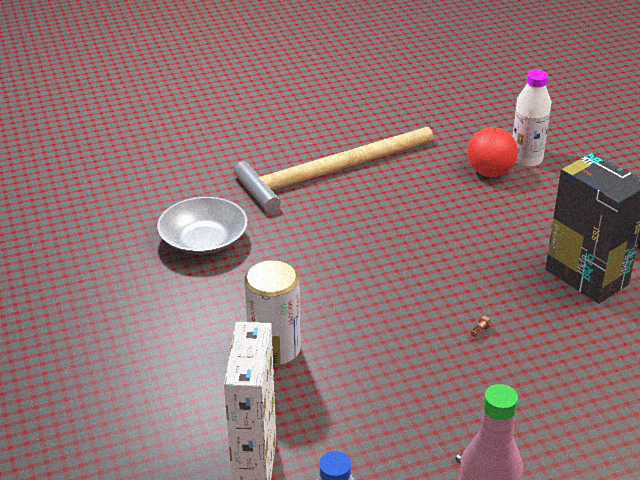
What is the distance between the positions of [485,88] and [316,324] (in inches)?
26.83

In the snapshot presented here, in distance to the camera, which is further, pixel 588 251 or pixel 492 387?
pixel 588 251

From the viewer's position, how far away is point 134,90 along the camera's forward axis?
191.0cm

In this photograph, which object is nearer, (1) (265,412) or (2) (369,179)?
(1) (265,412)

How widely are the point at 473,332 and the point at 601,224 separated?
0.701ft

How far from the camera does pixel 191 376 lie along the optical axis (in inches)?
53.14

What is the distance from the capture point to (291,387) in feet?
4.376

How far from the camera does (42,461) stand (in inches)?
48.92

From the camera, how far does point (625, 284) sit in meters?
1.476

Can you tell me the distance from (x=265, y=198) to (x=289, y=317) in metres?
0.331

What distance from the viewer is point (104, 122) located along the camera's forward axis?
1.826 meters

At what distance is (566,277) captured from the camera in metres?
1.482

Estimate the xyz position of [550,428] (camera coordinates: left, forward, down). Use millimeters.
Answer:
(-271, 1278, 222)

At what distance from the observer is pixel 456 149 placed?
5.757 feet

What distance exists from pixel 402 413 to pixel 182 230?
1.526 ft

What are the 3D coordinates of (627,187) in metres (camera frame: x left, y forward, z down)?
(-0.389, 1.375, -0.066)

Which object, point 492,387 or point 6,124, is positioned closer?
point 492,387
